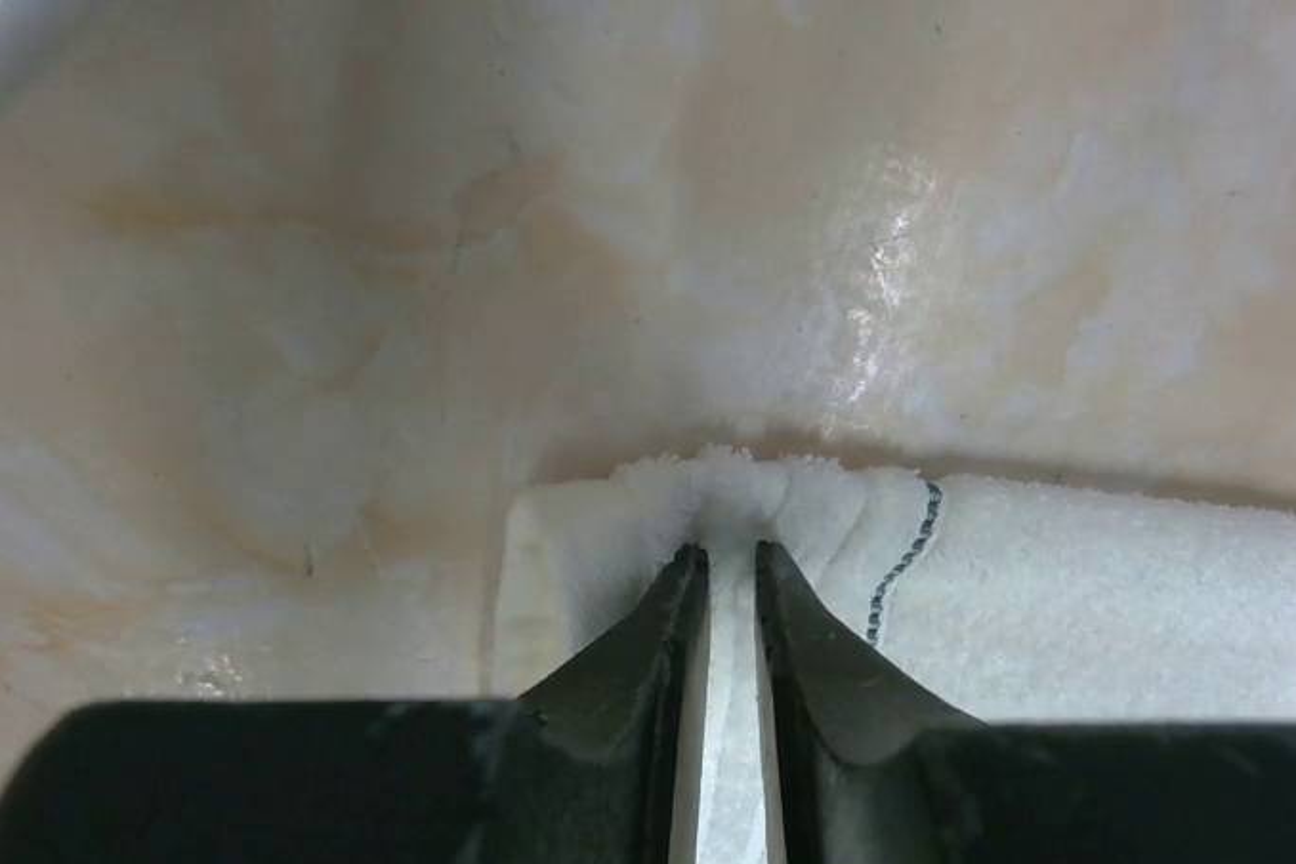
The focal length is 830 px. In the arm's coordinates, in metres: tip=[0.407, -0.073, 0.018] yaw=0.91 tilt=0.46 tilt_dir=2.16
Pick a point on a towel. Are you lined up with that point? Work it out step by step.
Towel: pixel (1071, 605)
Where the gripper would land: (726, 555)
Offset right in the picture ≈ 0.075 m
Offset up in the picture ≈ -0.022 m
Picture right, in the arm's axes = (cos(yaw), sin(yaw)) = (cos(0.91), sin(0.91)) = (0.614, 0.790)
Picture up, in the arm's axes = (-sin(yaw), cos(yaw)) = (-0.790, 0.614)
Move = offset right × picture right + offset up × picture up = 0.075 × (0.614, 0.790) + (-0.022) × (-0.790, 0.614) = (0.063, 0.046) m
Target = tip + move = (0.407, -0.073) + (0.063, 0.046) = (0.470, -0.027) m
Length of the move = √(0.063² + 0.046²) = 0.078 m
Lined up (within 0.02 m)? 0.078 ≥ 0.02, so no
